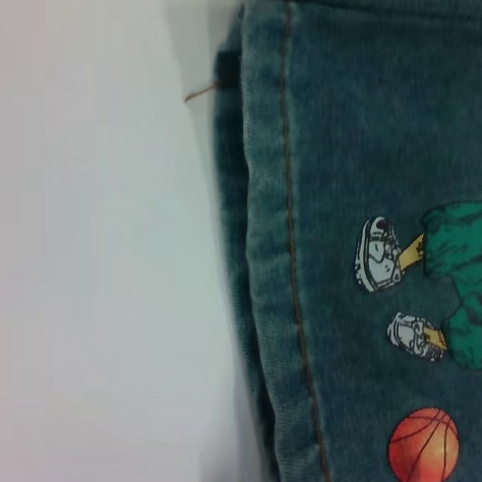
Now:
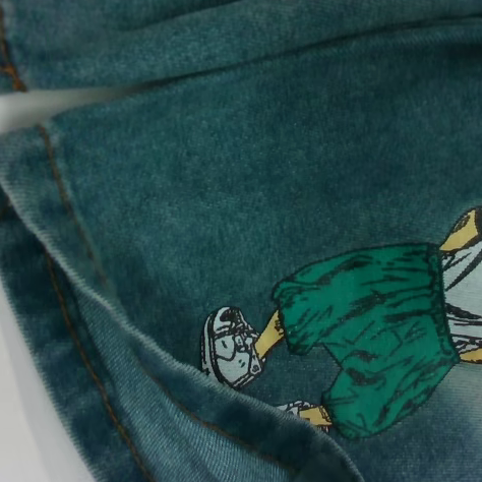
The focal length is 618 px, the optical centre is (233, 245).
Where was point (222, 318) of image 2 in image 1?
[378, 225]
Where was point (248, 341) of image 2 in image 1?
[394, 252]
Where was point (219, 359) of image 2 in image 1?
[370, 258]
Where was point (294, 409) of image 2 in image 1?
[420, 323]
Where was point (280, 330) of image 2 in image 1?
[420, 252]
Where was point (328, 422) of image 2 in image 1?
[444, 346]
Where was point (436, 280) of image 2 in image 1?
out of view
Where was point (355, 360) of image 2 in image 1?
[473, 300]
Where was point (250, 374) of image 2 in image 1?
[392, 280]
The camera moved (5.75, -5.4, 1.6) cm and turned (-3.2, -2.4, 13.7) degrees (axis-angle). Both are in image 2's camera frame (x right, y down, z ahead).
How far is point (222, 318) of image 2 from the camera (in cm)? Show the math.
Match in image 1: (378, 225)
Lens distortion: small
With the camera's turn undone = (378, 225) rotated by (3.2, 2.4, -13.7) degrees = (393, 153)
Parallax in x = 393 − 222 = 171 px
Pixels from centre = 393 − 233 = 160 px
Depth = (focal length × move right − pixels from centre × move ahead) / parallax = (618 × 5.75 − 160 × 1.6) / 171 = (3553.5 − 256) / 171 = 3297.5 / 171 = 19.3 cm
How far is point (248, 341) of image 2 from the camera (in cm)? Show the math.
Match in image 1: (394, 252)
Lens distortion: small
With the camera's turn undone = (394, 252) rotated by (3.2, 2.4, -13.7) degrees = (415, 176)
Parallax in x = 415 − 248 = 167 px
Pixels from centre = 415 − 233 = 182 px
Depth = (focal length × move right − pixels from centre × move ahead) / parallax = (618 × 5.75 − 182 × 1.6) / 167 = (3553.5 − 291.2) / 167 = 3262.3 / 167 = 19.5 cm
